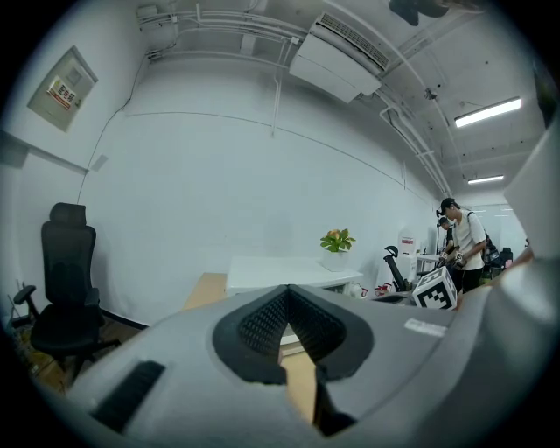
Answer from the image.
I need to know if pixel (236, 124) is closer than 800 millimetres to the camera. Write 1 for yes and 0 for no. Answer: 0
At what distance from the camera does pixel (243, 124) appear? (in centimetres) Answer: 105.0 centimetres.
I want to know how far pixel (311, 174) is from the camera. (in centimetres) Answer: 127.1 centimetres.
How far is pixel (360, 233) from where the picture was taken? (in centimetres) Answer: 148.9 centimetres.
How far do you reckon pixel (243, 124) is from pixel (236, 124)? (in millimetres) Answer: 66 millimetres.
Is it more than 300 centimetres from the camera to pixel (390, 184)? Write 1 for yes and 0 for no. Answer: 0
